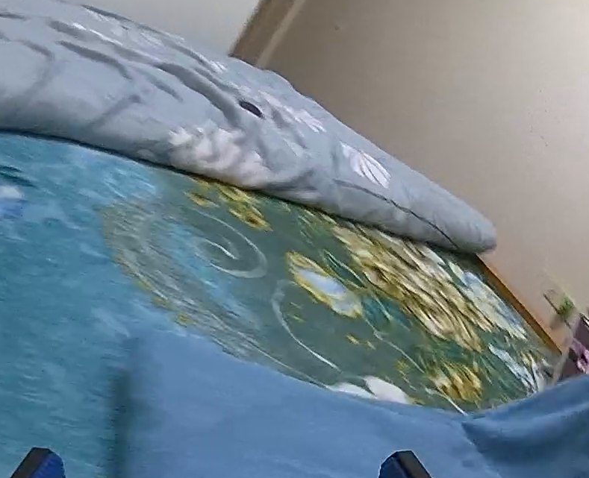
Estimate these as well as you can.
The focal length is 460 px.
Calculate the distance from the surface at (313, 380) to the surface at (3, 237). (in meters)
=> 0.22 metres
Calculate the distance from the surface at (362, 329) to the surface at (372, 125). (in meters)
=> 2.44 metres
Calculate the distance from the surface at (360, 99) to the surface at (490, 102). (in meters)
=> 0.84 metres
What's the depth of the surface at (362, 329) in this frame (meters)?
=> 0.39 metres
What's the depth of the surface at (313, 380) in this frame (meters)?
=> 0.29 metres
